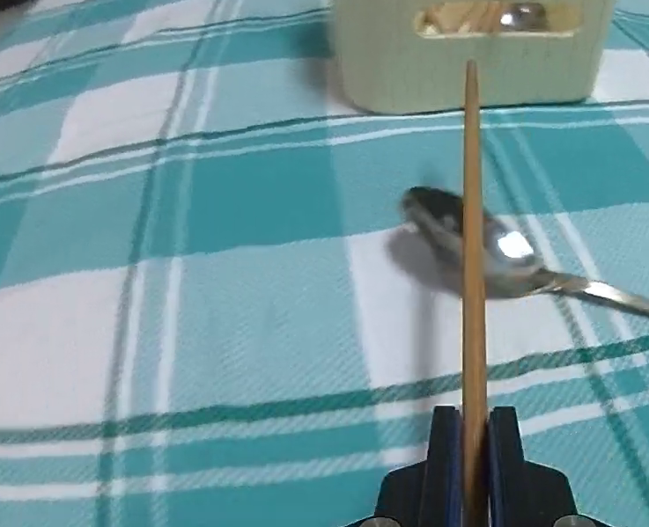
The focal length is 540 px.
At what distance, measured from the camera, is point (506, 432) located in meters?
0.098

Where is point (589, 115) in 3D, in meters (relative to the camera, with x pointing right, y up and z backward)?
(0.153, 0.091, -0.288)

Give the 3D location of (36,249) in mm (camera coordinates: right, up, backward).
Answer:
(-146, 8, -246)

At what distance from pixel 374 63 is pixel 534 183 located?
10.6 cm

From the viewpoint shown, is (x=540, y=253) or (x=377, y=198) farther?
(x=377, y=198)

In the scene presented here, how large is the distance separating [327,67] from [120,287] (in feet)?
0.654

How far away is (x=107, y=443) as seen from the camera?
0.568 ft

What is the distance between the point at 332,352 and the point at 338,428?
1.18 inches

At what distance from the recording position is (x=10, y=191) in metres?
0.284

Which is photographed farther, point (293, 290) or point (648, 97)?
point (648, 97)

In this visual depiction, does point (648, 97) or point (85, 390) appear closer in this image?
point (85, 390)

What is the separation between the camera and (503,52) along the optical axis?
0.884 ft

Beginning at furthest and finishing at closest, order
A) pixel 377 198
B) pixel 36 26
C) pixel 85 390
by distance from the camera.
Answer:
pixel 36 26
pixel 377 198
pixel 85 390

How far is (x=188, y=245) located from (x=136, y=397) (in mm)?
74

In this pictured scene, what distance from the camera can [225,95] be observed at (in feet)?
1.065

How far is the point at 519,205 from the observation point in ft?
0.770

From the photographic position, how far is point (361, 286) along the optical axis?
210 mm

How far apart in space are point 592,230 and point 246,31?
0.303m

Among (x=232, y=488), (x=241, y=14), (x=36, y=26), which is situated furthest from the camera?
(x=36, y=26)

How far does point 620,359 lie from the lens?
174mm

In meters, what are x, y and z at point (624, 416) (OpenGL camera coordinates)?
(0.099, -0.052, -0.158)

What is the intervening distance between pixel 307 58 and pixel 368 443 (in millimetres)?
270

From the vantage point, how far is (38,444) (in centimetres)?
17.4
